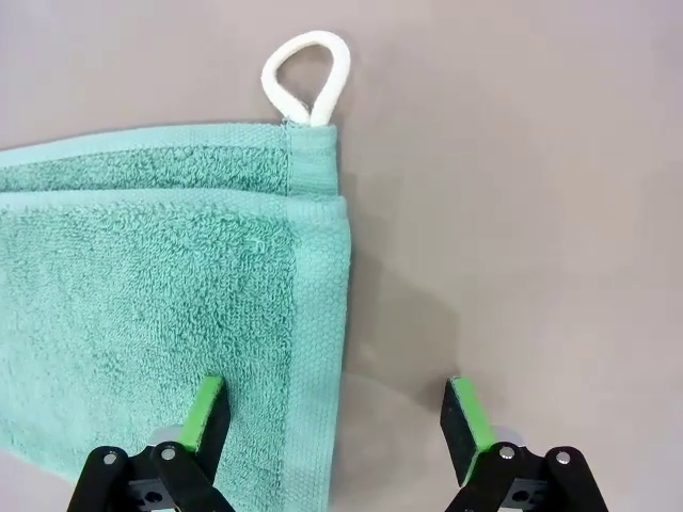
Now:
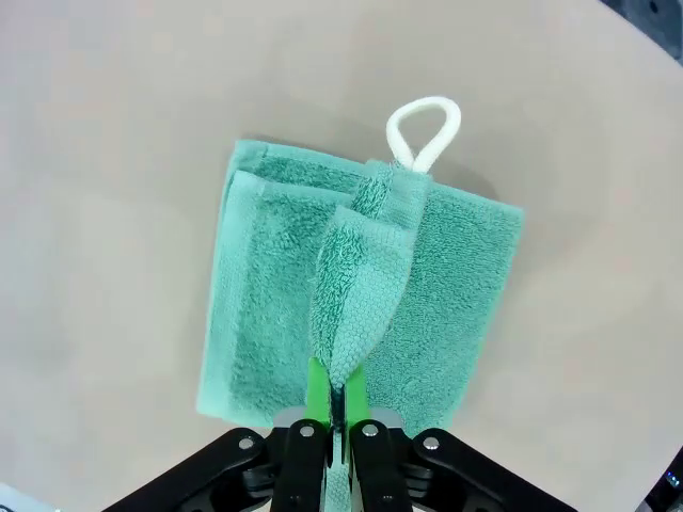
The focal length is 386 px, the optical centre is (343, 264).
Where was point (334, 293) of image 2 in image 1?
moved
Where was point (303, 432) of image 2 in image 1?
on the gripper
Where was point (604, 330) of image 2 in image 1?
[558, 390]
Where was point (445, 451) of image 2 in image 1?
on the gripper
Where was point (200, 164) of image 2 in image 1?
out of view
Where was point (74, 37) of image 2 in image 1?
out of view
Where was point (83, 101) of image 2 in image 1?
out of view
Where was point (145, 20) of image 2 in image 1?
out of view
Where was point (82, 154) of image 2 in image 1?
out of view
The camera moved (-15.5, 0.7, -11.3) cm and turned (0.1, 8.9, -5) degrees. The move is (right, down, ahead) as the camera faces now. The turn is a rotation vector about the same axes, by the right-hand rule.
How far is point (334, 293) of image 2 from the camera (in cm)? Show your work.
In image 1: it moved, so can't triangulate
Estimated depth: about 12.7 cm
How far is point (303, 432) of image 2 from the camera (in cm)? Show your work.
In image 1: it moves with the camera, so can't triangulate
Estimated depth: about 9.5 cm
